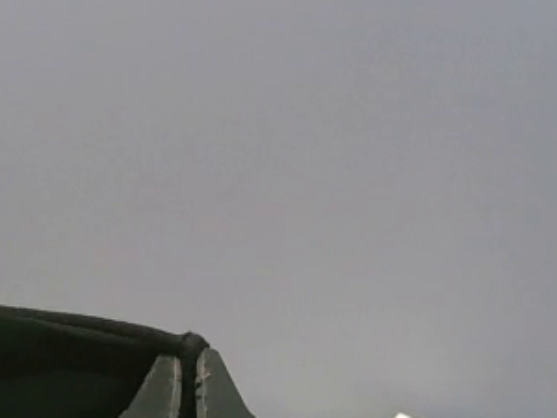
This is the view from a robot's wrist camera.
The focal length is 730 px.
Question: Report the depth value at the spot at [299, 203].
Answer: 84.9 cm

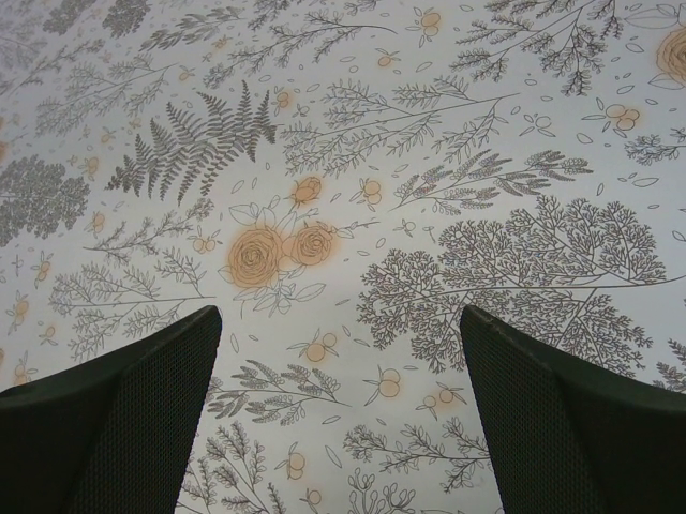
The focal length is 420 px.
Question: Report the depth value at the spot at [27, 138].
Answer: 40.2 cm

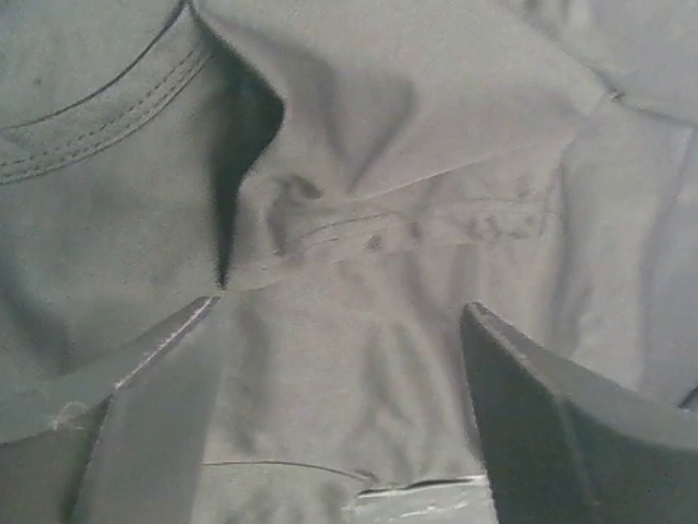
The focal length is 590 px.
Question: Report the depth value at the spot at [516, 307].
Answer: 29.4 cm

